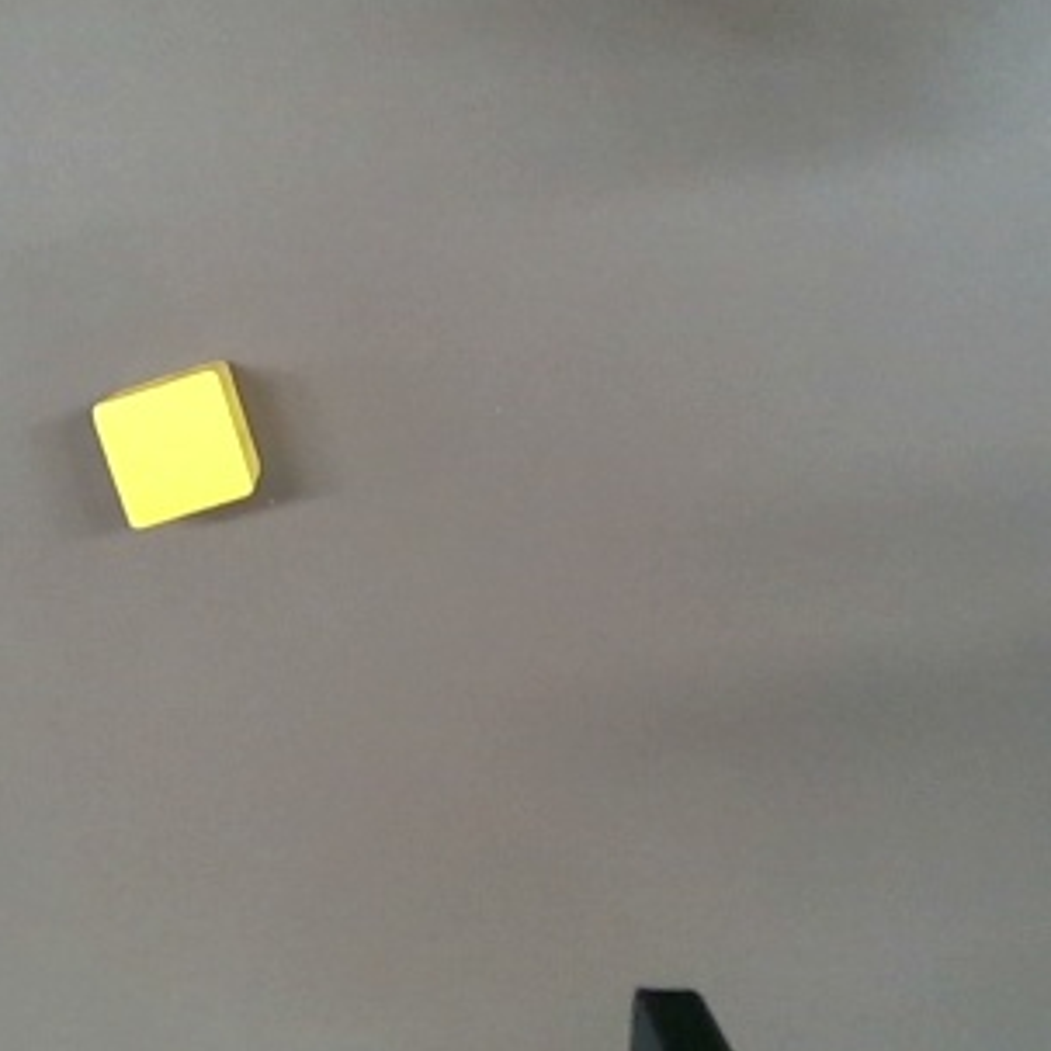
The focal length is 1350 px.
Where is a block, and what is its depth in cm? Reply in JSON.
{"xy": [175, 445], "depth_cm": 49.7}
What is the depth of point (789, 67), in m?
0.515
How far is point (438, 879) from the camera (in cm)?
58.6
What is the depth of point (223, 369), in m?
0.522
